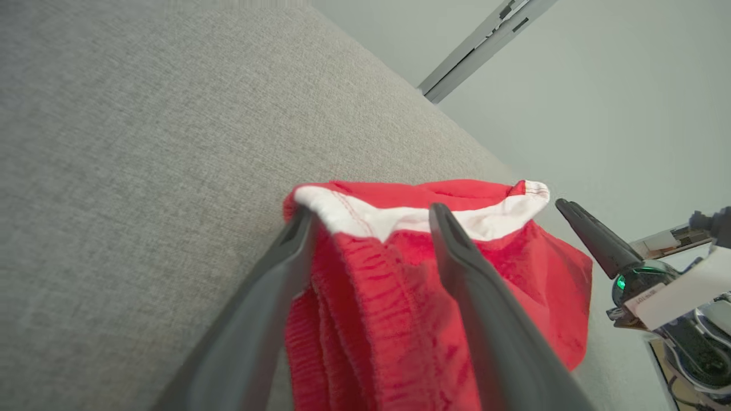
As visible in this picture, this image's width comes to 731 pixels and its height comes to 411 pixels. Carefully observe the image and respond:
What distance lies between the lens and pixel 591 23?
54.7 centimetres

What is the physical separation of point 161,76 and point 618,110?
3.065 feet

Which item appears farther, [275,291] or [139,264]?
[139,264]

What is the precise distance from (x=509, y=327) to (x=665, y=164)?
1.122m

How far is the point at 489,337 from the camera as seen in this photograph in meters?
0.062

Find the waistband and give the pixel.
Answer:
(400, 296)

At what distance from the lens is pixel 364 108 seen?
0.741 ft

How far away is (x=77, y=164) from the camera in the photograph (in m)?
0.094

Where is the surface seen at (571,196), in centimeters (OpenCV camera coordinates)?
(68.1, -0.3, 90.5)

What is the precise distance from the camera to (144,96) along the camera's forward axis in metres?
0.120

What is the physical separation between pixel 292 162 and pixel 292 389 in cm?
10.5

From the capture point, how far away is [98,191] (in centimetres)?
9.5

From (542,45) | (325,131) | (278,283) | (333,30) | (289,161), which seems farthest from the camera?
(542,45)

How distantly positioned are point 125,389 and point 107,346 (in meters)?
0.014

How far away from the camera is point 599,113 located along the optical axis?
69.1cm

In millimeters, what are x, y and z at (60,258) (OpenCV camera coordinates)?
(-95, 19, 82)

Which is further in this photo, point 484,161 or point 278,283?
point 484,161

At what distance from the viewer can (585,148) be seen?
77.2 cm
